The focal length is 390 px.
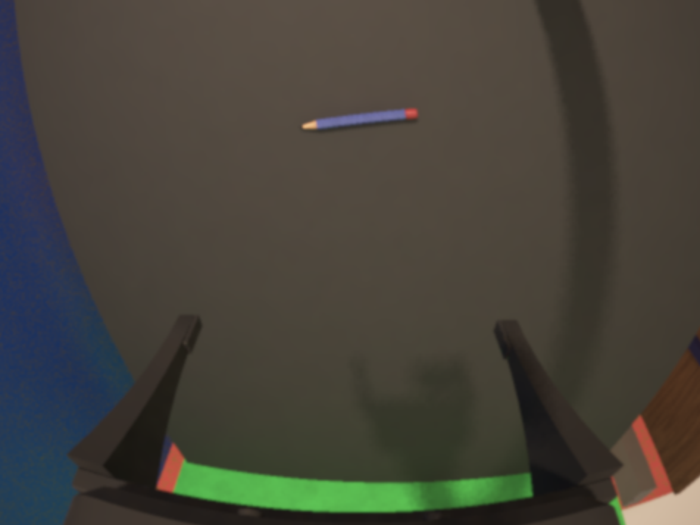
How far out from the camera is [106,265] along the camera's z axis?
0.499 meters

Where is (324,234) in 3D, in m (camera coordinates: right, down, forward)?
(-0.030, -0.033, 0.455)

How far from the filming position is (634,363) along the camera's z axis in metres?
0.580

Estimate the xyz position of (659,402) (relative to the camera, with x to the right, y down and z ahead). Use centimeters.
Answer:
(160.4, 73.8, 145.4)

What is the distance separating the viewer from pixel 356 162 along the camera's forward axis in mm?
403

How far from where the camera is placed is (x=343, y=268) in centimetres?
48.1

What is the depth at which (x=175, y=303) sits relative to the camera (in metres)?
0.531

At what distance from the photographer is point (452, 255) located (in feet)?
1.518

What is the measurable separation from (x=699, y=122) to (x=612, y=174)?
16.4 centimetres

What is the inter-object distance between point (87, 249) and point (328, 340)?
39.2 cm

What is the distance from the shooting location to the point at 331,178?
1.360 ft

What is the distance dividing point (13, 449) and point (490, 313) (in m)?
0.753

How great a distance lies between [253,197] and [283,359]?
10.76 inches

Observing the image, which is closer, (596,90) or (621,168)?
(596,90)

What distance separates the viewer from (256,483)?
2.712ft
